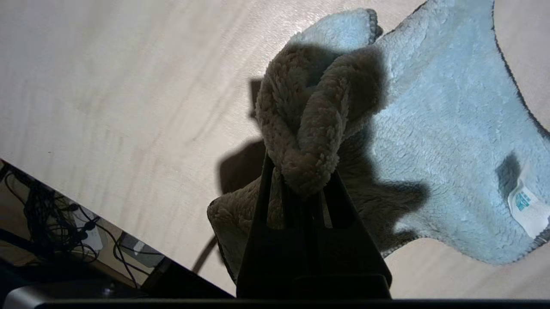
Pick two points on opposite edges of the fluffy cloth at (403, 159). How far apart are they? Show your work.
Actual size ~ 13.2 cm
Edge pixels: (403, 22), (403, 244)
Apparent size = 244 - 22 = 222 px
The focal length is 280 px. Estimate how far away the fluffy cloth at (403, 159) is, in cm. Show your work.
Distance from the camera = focal length * actual size / apparent size = 280 * 13.2 / 222 = 16.6 cm
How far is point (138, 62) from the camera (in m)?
0.19
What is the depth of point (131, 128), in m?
0.20
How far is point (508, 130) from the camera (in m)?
0.16
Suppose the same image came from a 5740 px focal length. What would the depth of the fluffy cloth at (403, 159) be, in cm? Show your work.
Distance from the camera = focal length * actual size / apparent size = 5740 * 13.2 / 222 = 341.3 cm
